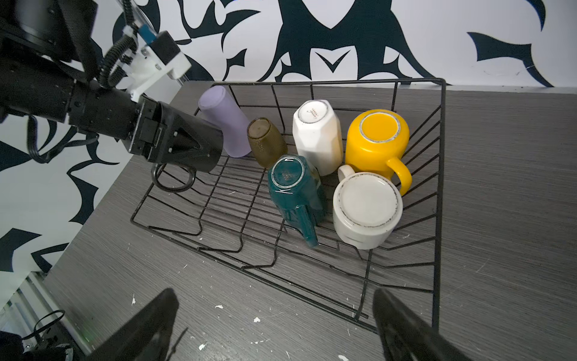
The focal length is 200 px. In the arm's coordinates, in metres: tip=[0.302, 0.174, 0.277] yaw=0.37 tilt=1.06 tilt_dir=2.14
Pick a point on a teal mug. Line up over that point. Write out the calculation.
Teal mug: pixel (295, 187)
Spot straight below the gripper: (331, 310)
Offset right in the picture: about -0.012 m
Offset up in the picture: about 0.126 m
Picture right, in the arm's axes = (cos(yaw), sin(yaw)) = (cos(0.37), sin(0.37)) = (0.932, 0.362)
Picture up, in the arm's axes = (-sin(yaw), cos(yaw)) = (-0.362, 0.932)
Move = offset right * picture right + offset up * picture up = -0.012 * (0.932, 0.362) + 0.126 * (-0.362, 0.932) = (-0.057, 0.113) m
Goal = tip + move = (0.302, 0.174) + (-0.057, 0.113) = (0.245, 0.287) m
Length of the move = sqrt((-0.057)^2 + 0.113^2) = 0.127 m
Already lined up (within 0.02 m)? 0.127 >= 0.02, so no
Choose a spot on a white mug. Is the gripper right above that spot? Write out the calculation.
White mug: pixel (367, 202)
Spot straight below the gripper: (331, 310)
Offset right in the picture: about 0.073 m
Offset up in the picture: about 0.107 m
Picture right, in the arm's axes = (cos(yaw), sin(yaw)) = (cos(0.37), sin(0.37)) = (0.932, 0.362)
Picture up, in the arm's axes = (-sin(yaw), cos(yaw)) = (-0.362, 0.932)
Move = offset right * picture right + offset up * picture up = 0.073 * (0.932, 0.362) + 0.107 * (-0.362, 0.932) = (0.029, 0.126) m
Goal = tip + move = (0.302, 0.174) + (0.029, 0.126) = (0.331, 0.300) m
Length of the move = sqrt(0.029^2 + 0.126^2) = 0.129 m
Lined up (within 0.02 m)? 0.129 >= 0.02, so no
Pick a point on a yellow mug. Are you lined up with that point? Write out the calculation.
Yellow mug: pixel (377, 138)
Spot straight below the gripper: (331, 310)
Offset right in the picture: about 0.103 m
Offset up in the picture: about 0.182 m
Picture right, in the arm's axes = (cos(yaw), sin(yaw)) = (cos(0.37), sin(0.37)) = (0.932, 0.362)
Picture up, in the arm's axes = (-sin(yaw), cos(yaw)) = (-0.362, 0.932)
Move = offset right * picture right + offset up * picture up = 0.103 * (0.932, 0.362) + 0.182 * (-0.362, 0.932) = (0.030, 0.207) m
Goal = tip + move = (0.302, 0.174) + (0.030, 0.207) = (0.332, 0.381) m
Length of the move = sqrt(0.030^2 + 0.207^2) = 0.209 m
Lined up (within 0.02 m)? 0.209 >= 0.02, so no
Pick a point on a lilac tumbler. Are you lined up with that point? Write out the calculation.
Lilac tumbler: pixel (223, 113)
Spot straight below the gripper: (331, 310)
Offset right in the picture: about -0.141 m
Offset up in the picture: about 0.306 m
Picture right, in the arm's axes = (cos(yaw), sin(yaw)) = (cos(0.37), sin(0.37)) = (0.932, 0.362)
Picture up, in the arm's axes = (-sin(yaw), cos(yaw)) = (-0.362, 0.932)
Move = offset right * picture right + offset up * picture up = -0.141 * (0.932, 0.362) + 0.306 * (-0.362, 0.932) = (-0.242, 0.234) m
Goal = tip + move = (0.302, 0.174) + (-0.242, 0.234) = (0.060, 0.408) m
Length of the move = sqrt((-0.242)^2 + 0.234^2) = 0.337 m
Lined up (within 0.02 m)? 0.337 >= 0.02, so no
